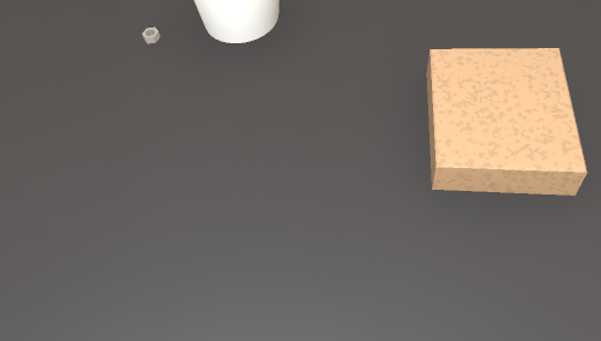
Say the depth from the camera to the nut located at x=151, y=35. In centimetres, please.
38.9 cm
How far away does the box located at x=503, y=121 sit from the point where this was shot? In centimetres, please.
30.5 cm
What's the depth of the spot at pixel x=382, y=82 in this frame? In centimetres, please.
35.2 cm
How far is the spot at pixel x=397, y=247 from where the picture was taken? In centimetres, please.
29.2 cm
